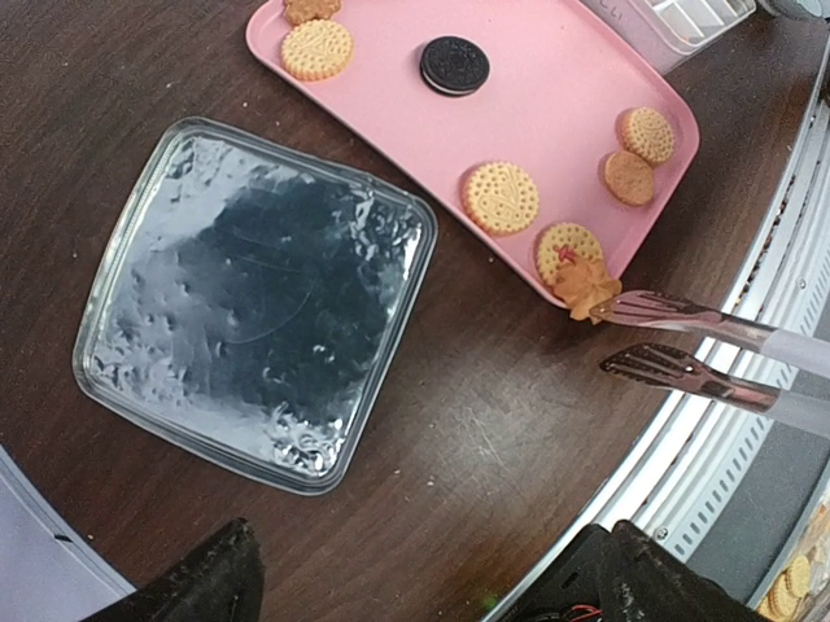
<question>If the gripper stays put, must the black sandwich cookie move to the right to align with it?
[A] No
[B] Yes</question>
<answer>A</answer>
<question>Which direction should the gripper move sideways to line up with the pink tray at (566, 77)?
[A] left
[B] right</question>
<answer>B</answer>
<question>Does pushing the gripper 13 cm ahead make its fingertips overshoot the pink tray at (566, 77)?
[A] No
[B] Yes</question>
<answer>A</answer>
